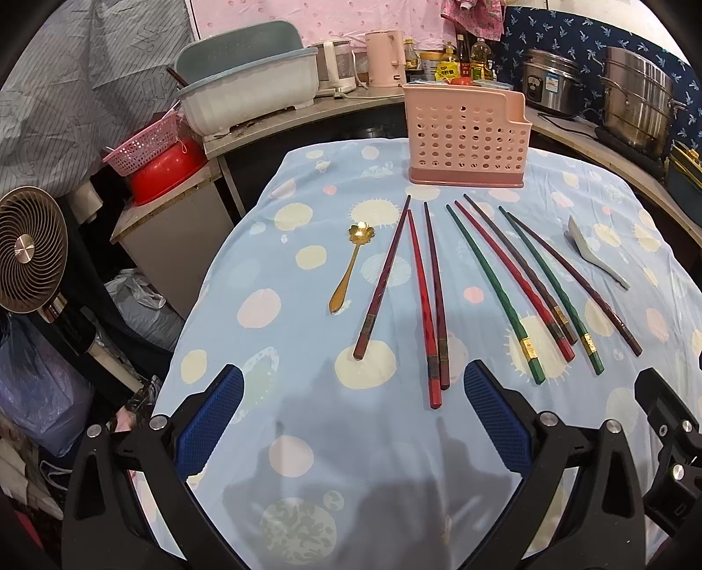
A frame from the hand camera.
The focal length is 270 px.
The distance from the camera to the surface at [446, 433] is 15.4 cm.
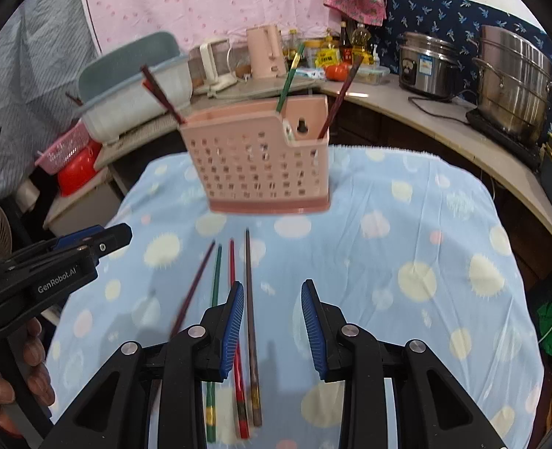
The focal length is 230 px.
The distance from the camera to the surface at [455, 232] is 24.1 cm.
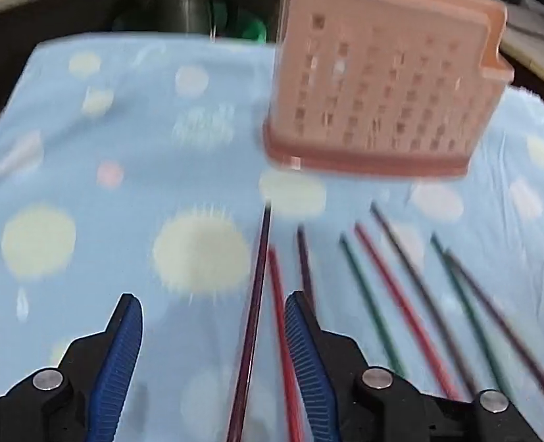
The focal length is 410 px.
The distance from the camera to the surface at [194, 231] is 25.9 cm.
